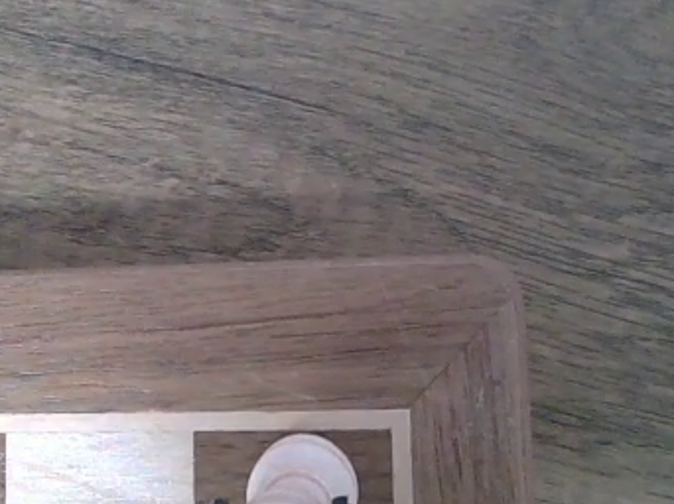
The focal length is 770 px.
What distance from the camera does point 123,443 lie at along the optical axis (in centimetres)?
11.8

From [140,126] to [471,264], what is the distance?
71mm

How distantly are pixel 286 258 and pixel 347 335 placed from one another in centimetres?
3.1

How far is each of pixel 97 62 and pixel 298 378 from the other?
0.078 metres

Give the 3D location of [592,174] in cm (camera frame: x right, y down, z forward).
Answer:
(4.8, -1.4, 14.9)

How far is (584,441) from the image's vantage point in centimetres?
14.4

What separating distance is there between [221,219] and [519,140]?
0.059 m

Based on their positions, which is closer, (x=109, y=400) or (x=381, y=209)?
(x=109, y=400)

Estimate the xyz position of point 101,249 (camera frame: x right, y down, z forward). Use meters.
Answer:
(-0.046, -0.001, 0.147)

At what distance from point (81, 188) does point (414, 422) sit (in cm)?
7.9

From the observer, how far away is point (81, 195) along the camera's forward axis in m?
0.148

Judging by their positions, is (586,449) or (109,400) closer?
(109,400)

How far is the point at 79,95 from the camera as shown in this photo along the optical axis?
0.151 m

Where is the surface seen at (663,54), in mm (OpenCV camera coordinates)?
(61, -37, 152)

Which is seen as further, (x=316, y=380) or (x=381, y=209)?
(x=381, y=209)

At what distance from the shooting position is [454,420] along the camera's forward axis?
119mm

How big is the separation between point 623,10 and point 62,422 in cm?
12.8

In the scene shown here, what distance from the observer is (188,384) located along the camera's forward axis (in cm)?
12.0

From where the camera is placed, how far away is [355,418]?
4.69 inches

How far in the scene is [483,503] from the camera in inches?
4.63

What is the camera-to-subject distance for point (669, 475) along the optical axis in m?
0.143
